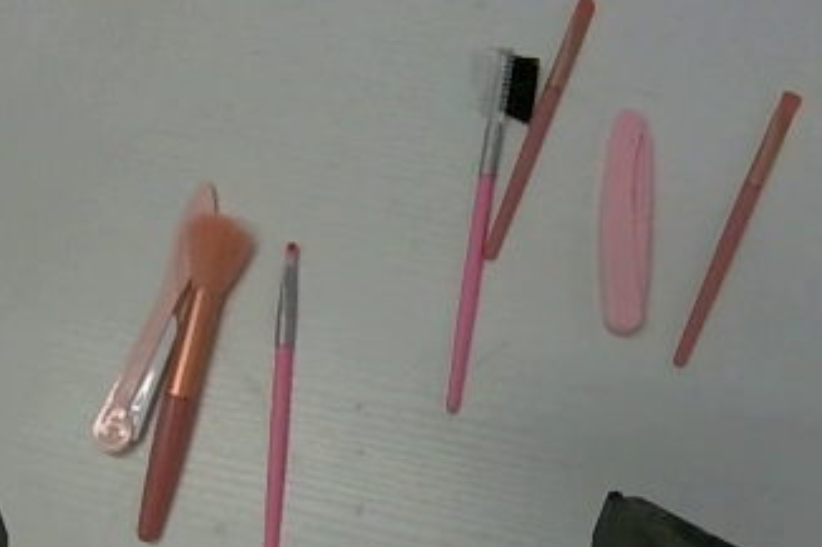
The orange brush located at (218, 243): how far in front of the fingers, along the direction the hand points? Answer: roughly 7.3 in
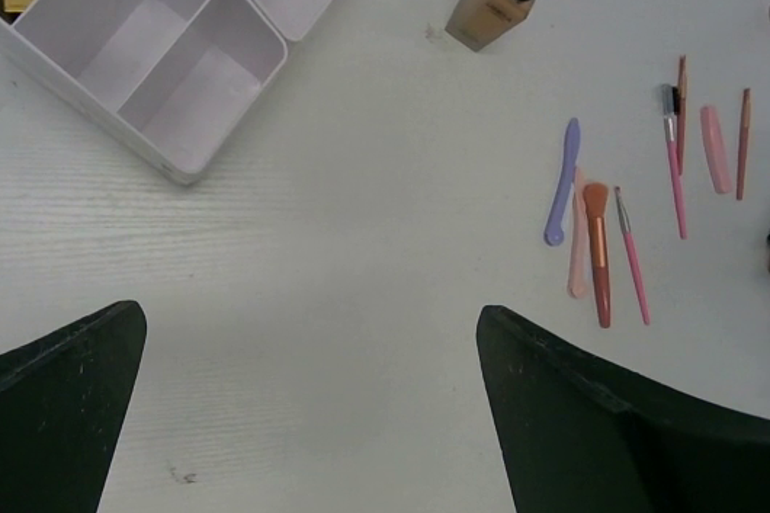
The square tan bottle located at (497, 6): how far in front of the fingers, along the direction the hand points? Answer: roughly 11.0 in
